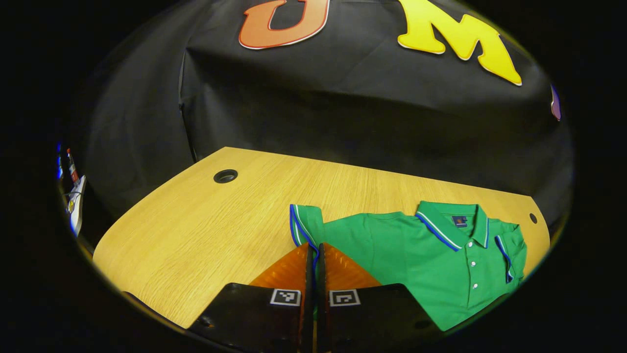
Depth reading at the counter seen at [205, 230]? about 0.170 m
Give me the range from the camera to the green shirt seen at [421, 260]. about 0.131 m
The spot at [438, 223] is how far from the camera? about 0.180 m
Using depth, how far is the green shirt seen at [421, 260] from the counter seen at [205, 230]? about 0.284 m
Estimate the camera's range to the spot at [350, 226]. about 0.190 m
